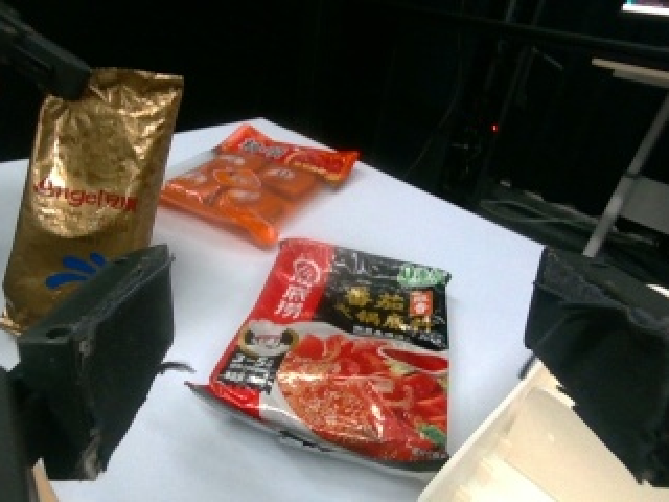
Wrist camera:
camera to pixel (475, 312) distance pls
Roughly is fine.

approximately 0.40 meters

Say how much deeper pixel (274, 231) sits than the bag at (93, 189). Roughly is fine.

approximately 0.15 meters

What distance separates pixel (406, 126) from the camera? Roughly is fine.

approximately 1.62 meters

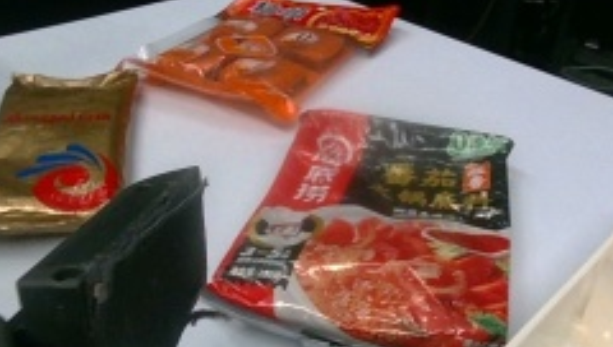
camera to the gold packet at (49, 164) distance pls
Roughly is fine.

approximately 0.35 meters

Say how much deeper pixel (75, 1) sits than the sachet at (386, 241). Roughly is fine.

approximately 0.95 meters

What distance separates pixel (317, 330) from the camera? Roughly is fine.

approximately 0.24 meters

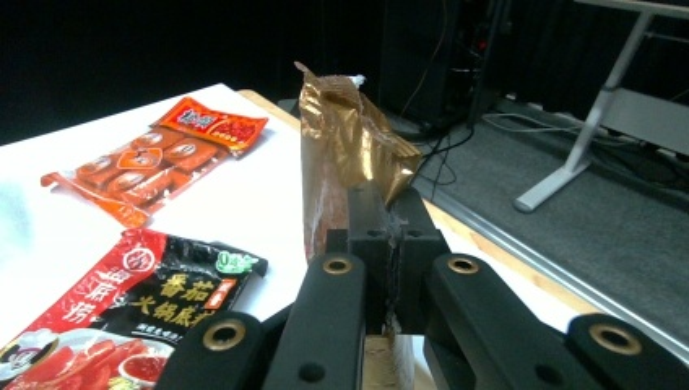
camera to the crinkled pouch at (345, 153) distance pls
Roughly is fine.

approximately 0.11 meters

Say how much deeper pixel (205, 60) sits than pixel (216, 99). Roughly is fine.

approximately 0.65 meters

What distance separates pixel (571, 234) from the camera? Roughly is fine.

approximately 1.25 meters

